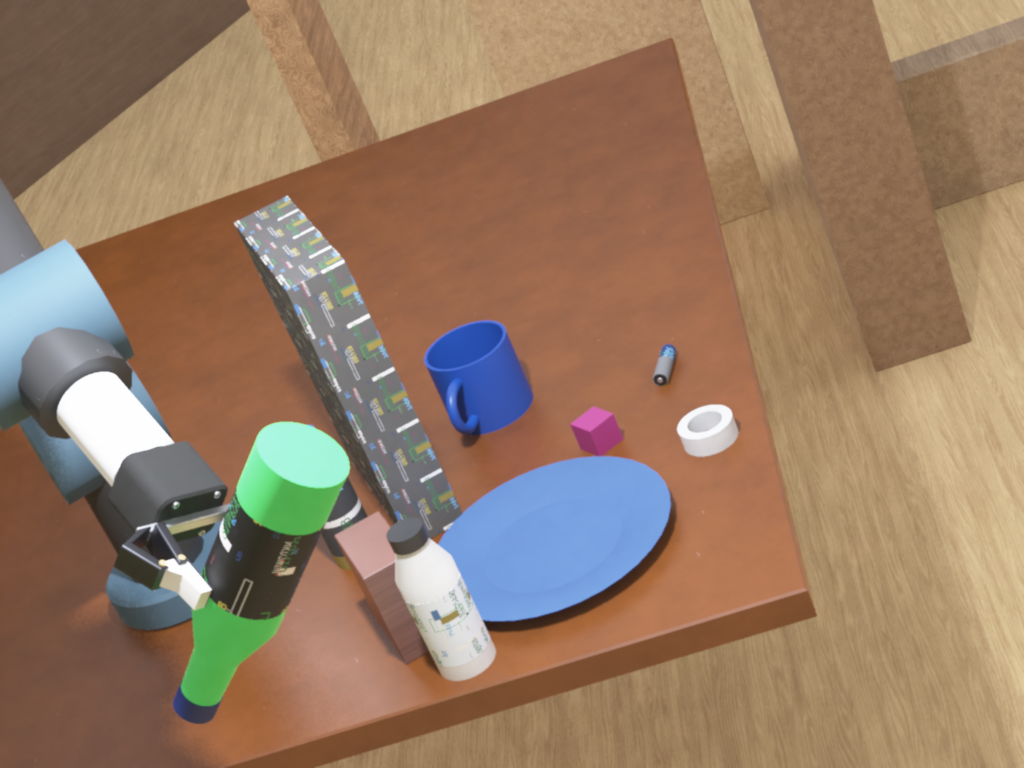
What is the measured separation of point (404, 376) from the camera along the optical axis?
79.21 inches

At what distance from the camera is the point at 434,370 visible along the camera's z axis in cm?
183.4

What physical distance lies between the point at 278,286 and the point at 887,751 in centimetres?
108.2

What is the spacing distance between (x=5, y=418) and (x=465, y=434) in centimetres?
59.9

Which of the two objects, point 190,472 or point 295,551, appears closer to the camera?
point 295,551

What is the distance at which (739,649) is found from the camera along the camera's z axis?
2.603 meters

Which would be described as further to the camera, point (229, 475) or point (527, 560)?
point (229, 475)

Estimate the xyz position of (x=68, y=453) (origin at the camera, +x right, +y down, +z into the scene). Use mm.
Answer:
(-381, 60, 1681)

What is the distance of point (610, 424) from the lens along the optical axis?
1746mm

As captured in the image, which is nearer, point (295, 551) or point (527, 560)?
point (295, 551)

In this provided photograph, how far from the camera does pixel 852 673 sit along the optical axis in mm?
2483

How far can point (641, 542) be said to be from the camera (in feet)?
5.232

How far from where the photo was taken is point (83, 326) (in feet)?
4.428

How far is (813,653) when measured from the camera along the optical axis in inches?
100.08

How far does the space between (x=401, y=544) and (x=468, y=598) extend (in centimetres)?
7.8

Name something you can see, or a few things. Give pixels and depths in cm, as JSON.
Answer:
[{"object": "bottle", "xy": [439, 602], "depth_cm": 151.0}, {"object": "box", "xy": [381, 583], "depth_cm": 155.6}]

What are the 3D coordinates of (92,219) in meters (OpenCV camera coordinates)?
(-1.050, -0.412, 4.893)

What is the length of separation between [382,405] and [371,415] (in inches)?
0.50
